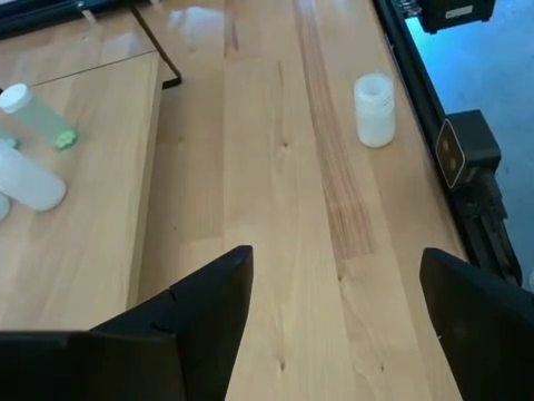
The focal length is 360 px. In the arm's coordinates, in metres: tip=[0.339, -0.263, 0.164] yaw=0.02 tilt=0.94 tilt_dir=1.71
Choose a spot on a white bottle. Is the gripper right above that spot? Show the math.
White bottle: at (375, 117)
Spot straight below the gripper: (362, 363)
Gap right in the picture ≈ 0.030 m
Gap up in the picture ≈ 0.179 m
Picture right, in the arm's axes = (cos(yaw), sin(yaw)) = (cos(0.02), sin(0.02)) = (1.000, 0.020)
Picture up, in the arm's axes = (-sin(yaw), cos(yaw)) = (-0.020, 1.000)
Move = gap right × picture right + gap up × picture up = 0.030 × (1.000, 0.020) + 0.179 × (-0.020, 1.000) = (0.026, 0.180) m
Target = tip + move = (0.339, -0.263) + (0.026, 0.180) = (0.365, -0.083) m
Distance to move = √(0.026² + 0.180²) = 0.182 m
Lined up (within 0.02 m)? 0.182 ≥ 0.02, so no
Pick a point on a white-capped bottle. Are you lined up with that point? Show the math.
White-capped bottle: at (21, 105)
Spot straight below the gripper: (362, 363)
Gap right in the picture ≈ -0.269 m
Gap up in the picture ≈ 0.196 m
Picture right, in the arm's axes = (cos(yaw), sin(yaw)) = (cos(0.02), sin(0.02)) = (1.000, 0.020)
Picture up, in the arm's axes = (-sin(yaw), cos(yaw)) = (-0.020, 1.000)
Move = gap right × picture right + gap up × picture up = -0.269 × (1.000, 0.020) + 0.196 × (-0.020, 1.000) = (-0.273, 0.191) m
Target = tip + move = (0.339, -0.263) + (-0.273, 0.191) = (0.066, -0.072) m
Distance to move = √((-0.273)² + 0.191²) = 0.333 m
Lined up (within 0.02 m)? 0.333 ≥ 0.02, so no
